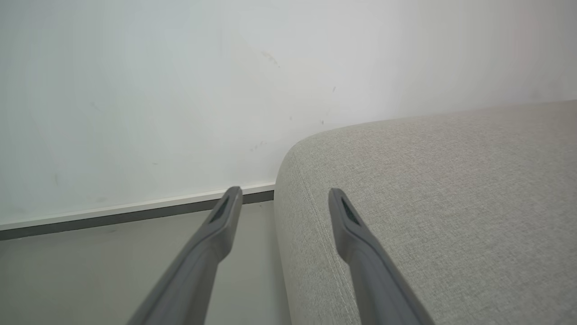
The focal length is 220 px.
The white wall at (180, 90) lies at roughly 511 millimeters from the camera.
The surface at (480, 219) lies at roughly 180 millimeters from the camera.
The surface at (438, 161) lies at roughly 247 millimeters from the camera.
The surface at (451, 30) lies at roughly 517 millimeters from the camera.
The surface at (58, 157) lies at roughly 547 millimeters from the camera.
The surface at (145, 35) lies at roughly 439 millimeters from the camera.
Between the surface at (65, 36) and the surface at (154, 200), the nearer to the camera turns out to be the surface at (65, 36).
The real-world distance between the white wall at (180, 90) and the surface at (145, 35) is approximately 120 millimeters.
